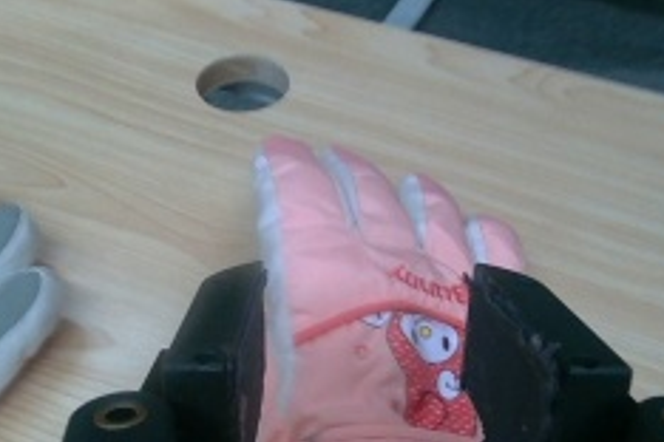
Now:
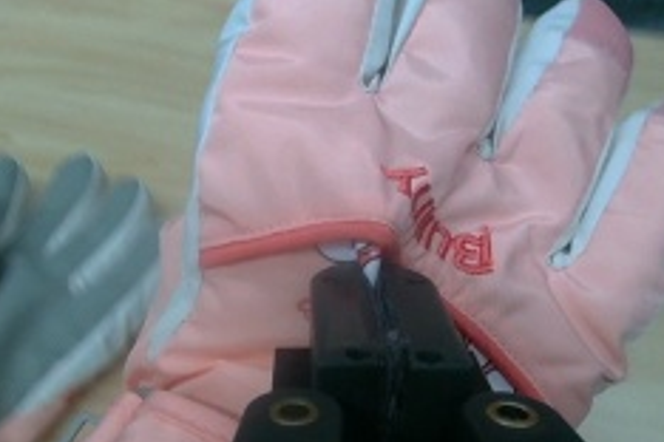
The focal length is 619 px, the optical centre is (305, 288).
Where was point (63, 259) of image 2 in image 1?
out of view
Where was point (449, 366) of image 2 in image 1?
on the gripper
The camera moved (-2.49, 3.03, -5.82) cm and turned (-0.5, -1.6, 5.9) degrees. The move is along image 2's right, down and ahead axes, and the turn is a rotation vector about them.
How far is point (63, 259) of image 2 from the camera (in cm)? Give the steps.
Match in image 1: out of view, so can't triangulate
Depth by eye ~ 27.4 cm
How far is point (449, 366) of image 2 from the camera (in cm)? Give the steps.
Match in image 1: it moves with the camera, so can't triangulate
Depth by eye ~ 7.7 cm
